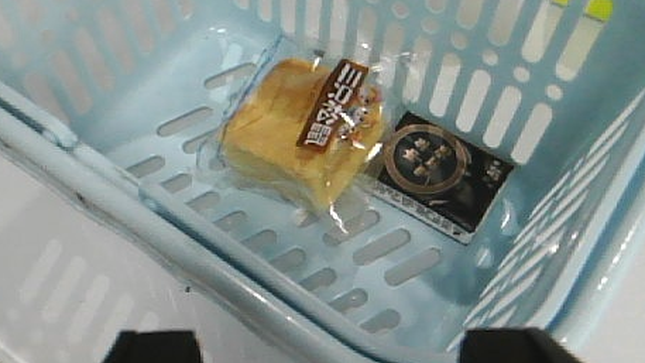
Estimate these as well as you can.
Measured side to side, is the small dark packet larger than 20 cm? (Y/N)
N

How far do you reckon the basket seen at (88, 13) is from the small dark packet seen at (439, 178)?
22.1 cm

